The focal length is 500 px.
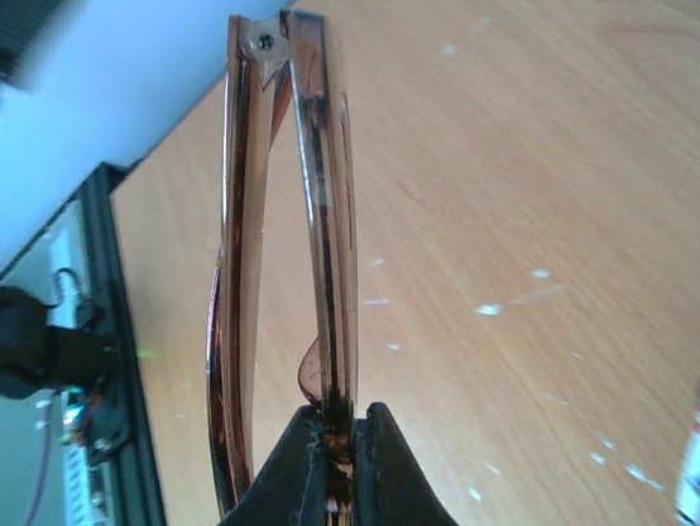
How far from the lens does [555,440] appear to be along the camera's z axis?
0.903ft

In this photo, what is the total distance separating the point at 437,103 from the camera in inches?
15.38

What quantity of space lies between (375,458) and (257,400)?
0.348 m

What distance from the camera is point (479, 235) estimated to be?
0.337m

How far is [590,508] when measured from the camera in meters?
0.257

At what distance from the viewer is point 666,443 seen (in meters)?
0.248

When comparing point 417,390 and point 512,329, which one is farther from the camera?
point 417,390

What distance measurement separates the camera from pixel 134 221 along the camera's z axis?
23.27 inches

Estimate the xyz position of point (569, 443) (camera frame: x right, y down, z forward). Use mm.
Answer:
(119, 97, 271)

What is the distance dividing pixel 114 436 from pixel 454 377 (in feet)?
1.131

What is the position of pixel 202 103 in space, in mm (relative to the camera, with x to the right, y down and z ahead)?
(-178, -193, 586)

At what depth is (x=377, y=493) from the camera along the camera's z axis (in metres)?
0.063

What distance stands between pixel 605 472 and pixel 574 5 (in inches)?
12.03

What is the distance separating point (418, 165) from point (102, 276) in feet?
1.354

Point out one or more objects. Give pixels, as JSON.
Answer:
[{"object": "folded sunglasses", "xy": [313, 206]}]

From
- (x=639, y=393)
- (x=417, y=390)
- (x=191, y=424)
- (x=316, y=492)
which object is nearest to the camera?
(x=316, y=492)

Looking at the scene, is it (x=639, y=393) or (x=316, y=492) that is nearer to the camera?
(x=316, y=492)

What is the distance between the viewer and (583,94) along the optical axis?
327 millimetres
